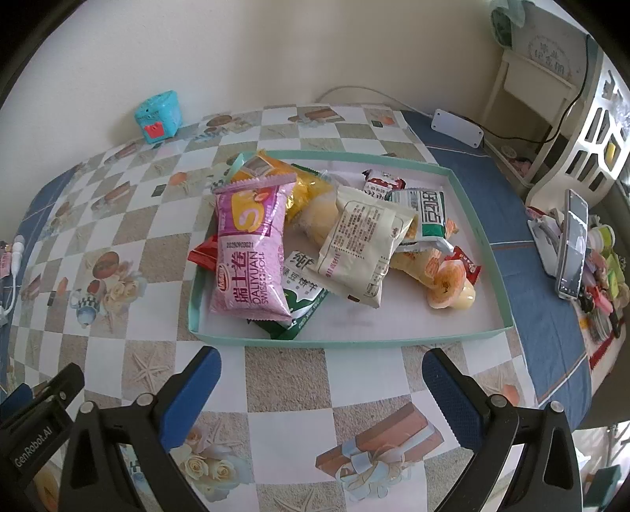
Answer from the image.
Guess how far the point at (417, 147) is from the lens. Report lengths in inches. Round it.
14 in
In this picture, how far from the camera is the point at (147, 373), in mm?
168 mm
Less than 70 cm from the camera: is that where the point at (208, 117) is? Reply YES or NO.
YES
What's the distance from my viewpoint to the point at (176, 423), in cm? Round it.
6 cm
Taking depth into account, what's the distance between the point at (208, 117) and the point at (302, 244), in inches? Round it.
16 in
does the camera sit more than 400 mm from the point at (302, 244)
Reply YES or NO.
NO
